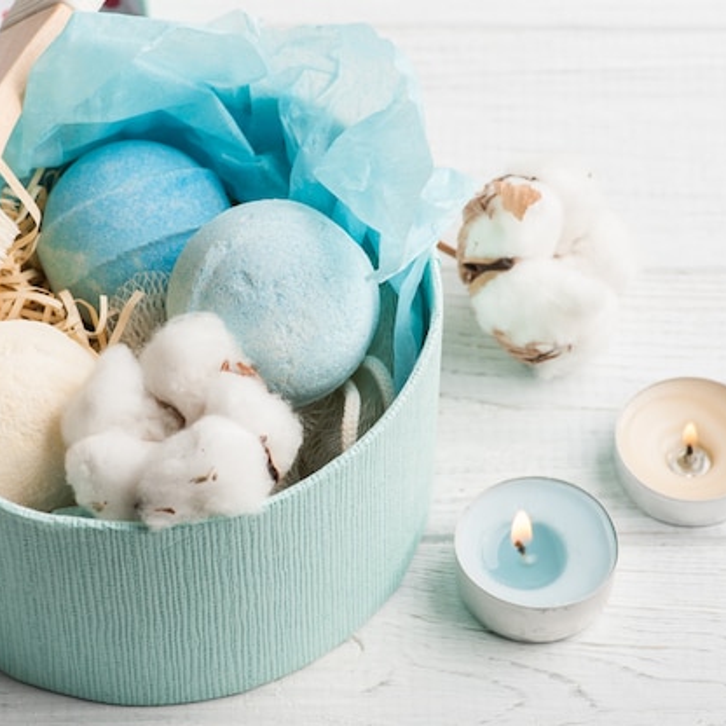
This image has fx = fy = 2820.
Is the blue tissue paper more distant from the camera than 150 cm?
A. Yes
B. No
B
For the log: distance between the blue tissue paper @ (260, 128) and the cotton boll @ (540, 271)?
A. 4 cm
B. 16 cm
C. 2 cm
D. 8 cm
D
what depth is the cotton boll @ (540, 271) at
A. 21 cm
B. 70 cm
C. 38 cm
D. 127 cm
B
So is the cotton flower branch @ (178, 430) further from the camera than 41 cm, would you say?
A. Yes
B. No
A
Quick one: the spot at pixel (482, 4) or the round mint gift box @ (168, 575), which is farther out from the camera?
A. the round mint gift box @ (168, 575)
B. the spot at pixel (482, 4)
B
